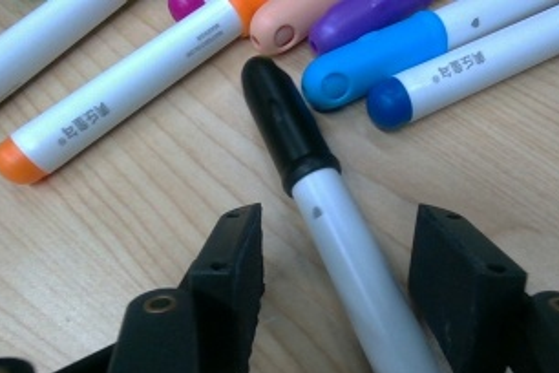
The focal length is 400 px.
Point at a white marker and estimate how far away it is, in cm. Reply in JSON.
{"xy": [452, 77], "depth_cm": 11.9}
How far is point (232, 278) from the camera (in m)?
0.067
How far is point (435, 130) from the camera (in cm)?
12.7
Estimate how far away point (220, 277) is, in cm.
6.7
